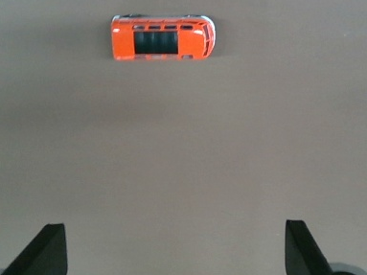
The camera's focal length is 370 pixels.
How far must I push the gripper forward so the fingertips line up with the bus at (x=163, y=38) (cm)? 26.8 cm
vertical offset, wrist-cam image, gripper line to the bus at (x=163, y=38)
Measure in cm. up 9.6 cm
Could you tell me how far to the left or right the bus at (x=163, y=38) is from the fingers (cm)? left 3.3 cm
